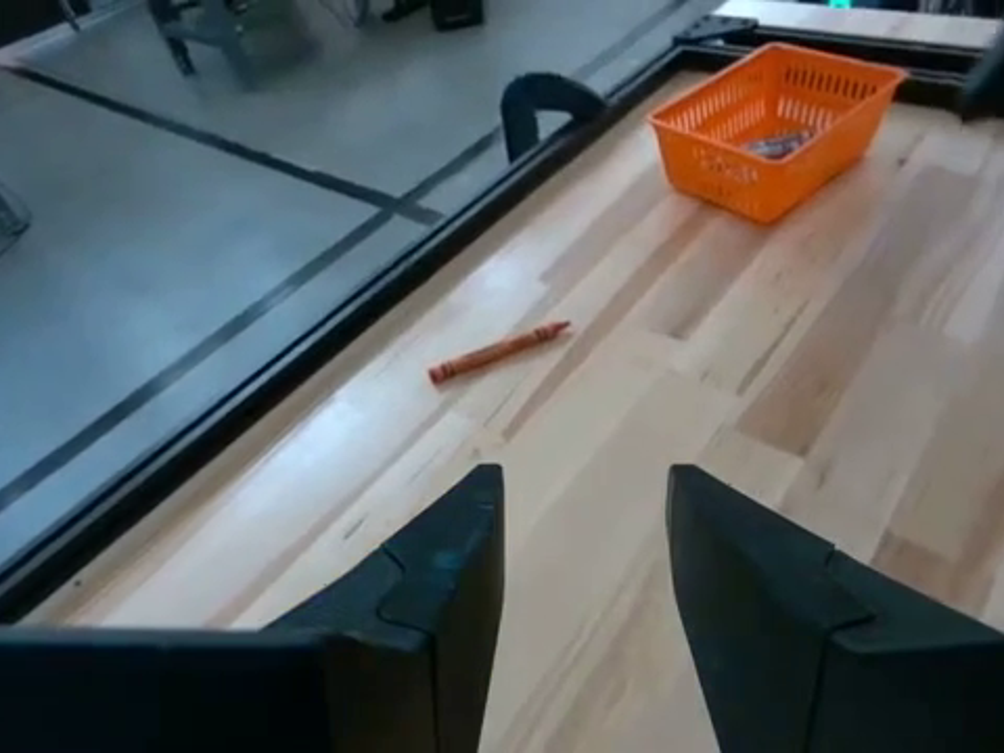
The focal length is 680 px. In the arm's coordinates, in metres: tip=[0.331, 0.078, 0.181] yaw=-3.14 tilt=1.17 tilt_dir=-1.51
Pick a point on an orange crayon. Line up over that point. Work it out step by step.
Orange crayon: pixel (477, 358)
Spot straight below the gripper: below the image
Offset right in the image: about -0.068 m
Offset up in the image: about 0.241 m
Image right, in the arm's axes = (cos(yaw), sin(yaw)) = (cos(-3.14), sin(-3.14)) = (-1.000, -0.002)
Image up, in the arm's axes = (-sin(yaw), cos(yaw)) = (0.002, -1.000)
Move = offset right * image right + offset up * image up = -0.068 * (-1.000, -0.002) + 0.241 * (0.002, -1.000) = (0.068, -0.241) m
New position = tip + move = (0.331, 0.078) + (0.068, -0.241) = (0.399, -0.163) m
Length of the move = sqrt(0.068^2 + (-0.241)^2) = 0.250 m
Lined up to begin with (within 0.02 m)? 0.250 >= 0.02, so no
